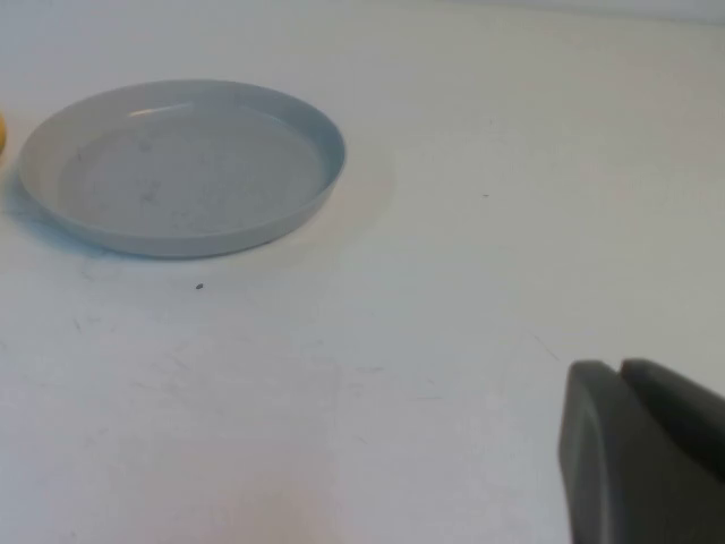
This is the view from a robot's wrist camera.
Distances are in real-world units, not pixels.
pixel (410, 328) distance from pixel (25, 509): 7.3 in
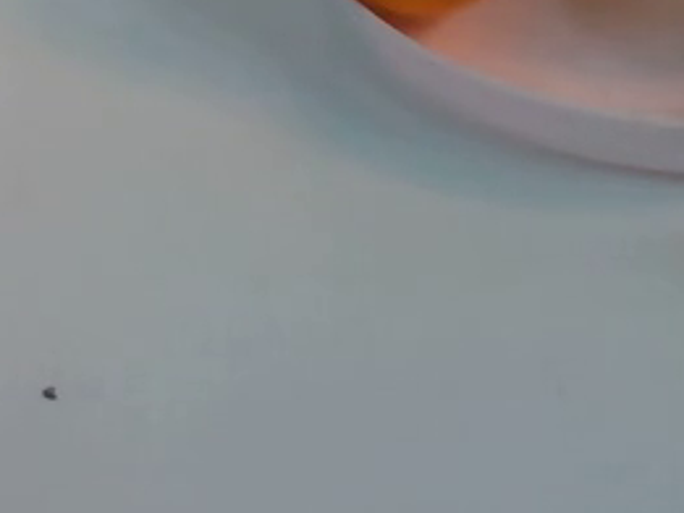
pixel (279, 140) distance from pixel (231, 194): 0.8 in
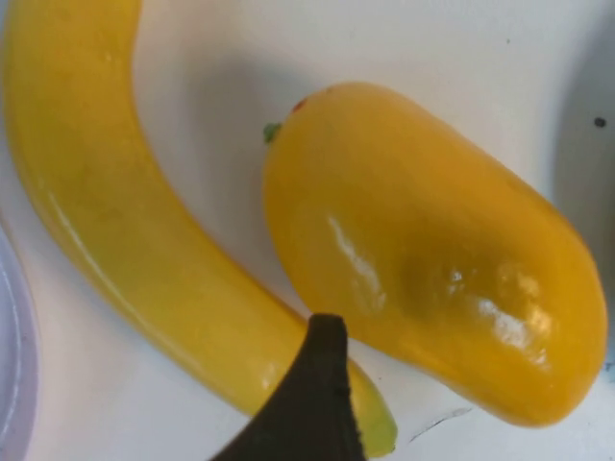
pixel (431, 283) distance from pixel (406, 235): 0.5 in
